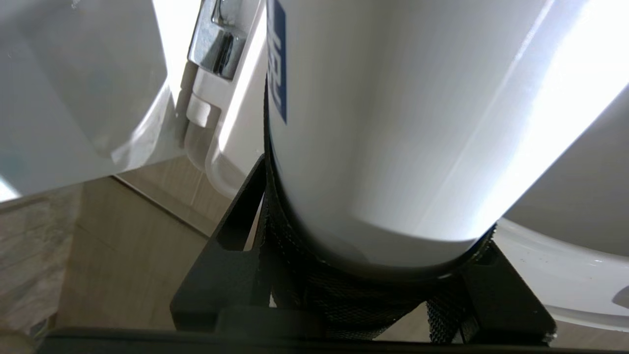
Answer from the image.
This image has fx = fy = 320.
[request] What depth does the camera see the spot at (193, 44) at in mm? Roughly is fine.
[reply] Approximately 207 mm.
[request] whether the spot at (107, 225) is farther from the viewer than the spot at (565, 160)
True or false?
[reply] True
[request] What's the distance to the spot at (186, 132) from the camera position in mm? Roughly is fine.
[reply] That's 246 mm.
[request] Does the spot at (128, 298) fall at a range of less than 1000 mm from the camera? True or false?
[reply] True
[request] Work out how far the spot at (565, 160) is from the spot at (176, 131). In mm, please. Roughly is fine.
[reply] It comes to 296 mm.
[request] Tell me which of the spot at (210, 22) and the spot at (176, 131) sits nearer to the lens.
[reply] The spot at (210, 22).
[request] Next, the distance between the spot at (193, 44) and the spot at (107, 225). In mm, please. Roughly is fine.
[reply] ~675 mm
